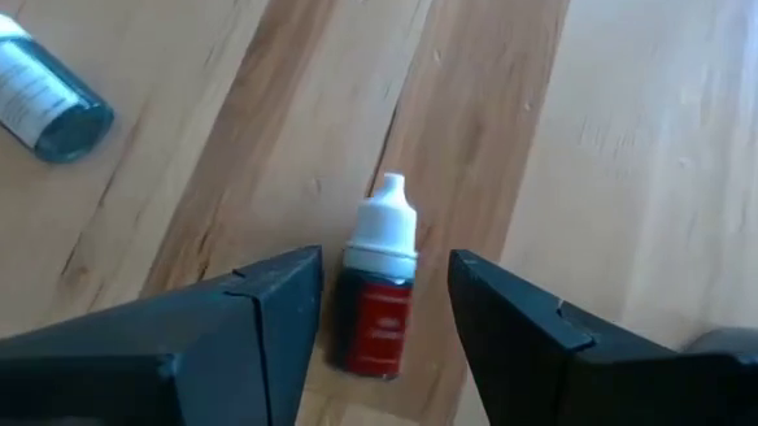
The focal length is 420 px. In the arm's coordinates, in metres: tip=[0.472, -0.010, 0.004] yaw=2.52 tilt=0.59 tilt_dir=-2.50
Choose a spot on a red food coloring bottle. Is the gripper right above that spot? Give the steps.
Red food coloring bottle: pixel (379, 299)
Spot straight below the gripper: (391, 262)
Gap right in the image ≈ -0.006 m
Gap up in the image ≈ -0.008 m
Image right, in the arm's axes = (cos(yaw), sin(yaw)) = (cos(2.52), sin(2.52)) = (-0.813, 0.582)
Image up, in the arm's axes = (-sin(yaw), cos(yaw)) = (-0.582, -0.813)
Move = gap right · image right + gap up · image up = -0.006 · (-0.813, 0.582) + (-0.008) · (-0.582, -0.813) = (0.010, 0.003) m
Goal = tip + move = (0.472, -0.010) + (0.010, 0.003) = (0.482, -0.007) m
Distance to move = √(0.010² + 0.003²) = 0.010 m
Lined up (within 0.02 m)? 0.010 < 0.02, so yes
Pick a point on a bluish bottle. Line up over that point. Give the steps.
Bluish bottle: pixel (17, 69)
Spot straight below the gripper: (391, 262)
Gap right in the image ≈ -0.083 m
Gap up in the image ≈ 0.037 m
Image right, in the arm's axes = (cos(yaw), sin(yaw)) = (cos(2.52), sin(2.52)) = (-0.813, 0.582)
Image up, in the arm's axes = (-sin(yaw), cos(yaw)) = (-0.582, -0.813)
Move = gap right · image right + gap up · image up = -0.083 · (-0.813, 0.582) + 0.037 · (-0.582, -0.813) = (0.046, -0.078) m
Goal = tip + move = (0.472, -0.010) + (0.046, -0.078) = (0.518, -0.088) m
Distance to move = √(0.046² + (-0.078)²) = 0.091 m
Lined up before moving (within 0.02 m)? 0.091 ≥ 0.02, so no
